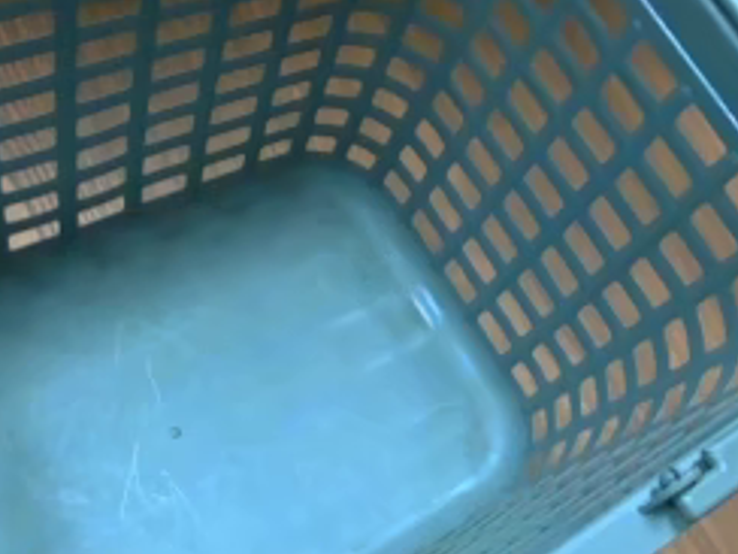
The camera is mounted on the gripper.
Query: Determine whether point (243, 119) is positioned at a distance of less than 86 cm from the camera.
A) No
B) Yes
Result: B) Yes
Query: Let me know the depth of point (497, 234).
A) 53 cm
B) 168 cm
C) 94 cm
D) 300 cm
Result: A) 53 cm
Query: Seen from the camera, which is farther off, point (164, 59) or point (621, 473)?
A) point (164, 59)
B) point (621, 473)
Result: A) point (164, 59)
Query: Along the viewing direction, how far away is point (243, 398)?
A) 221 cm
B) 107 cm
C) 459 cm
D) 51 cm
Result: D) 51 cm
Query: Compute the depth of point (603, 301) in camera coordinates.
A) 48 cm
B) 30 cm
Result: A) 48 cm
Query: i need the depth for point (167, 476)
A) 48 cm
B) 156 cm
C) 280 cm
D) 87 cm
Result: A) 48 cm
